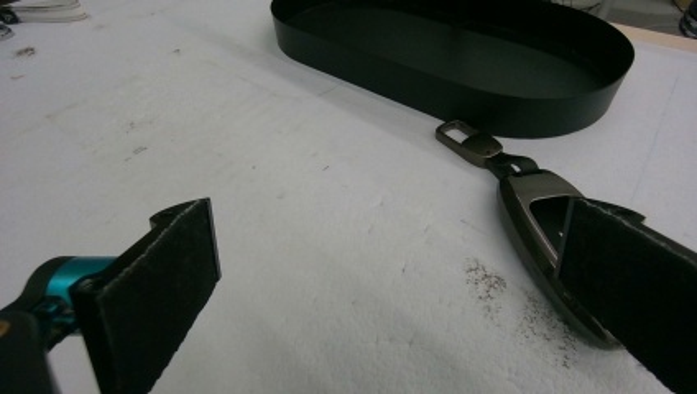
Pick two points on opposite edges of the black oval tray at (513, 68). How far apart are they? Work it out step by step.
Physical size: about 21.9 cm
Opposite edges: (319, 68), (627, 68)
Size in pixels = 627 - 319 = 308 px
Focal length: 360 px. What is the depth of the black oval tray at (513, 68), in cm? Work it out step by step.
Depth = focal length * physical size / size in pixels = 360 * 21.9 / 308 = 25.6 cm
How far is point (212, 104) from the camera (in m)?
0.266
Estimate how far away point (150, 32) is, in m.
0.365
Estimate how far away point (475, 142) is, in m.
0.213
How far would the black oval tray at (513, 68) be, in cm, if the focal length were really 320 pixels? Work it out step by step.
Depth = focal length * physical size / size in pixels = 320 * 21.9 / 308 = 22.8 cm
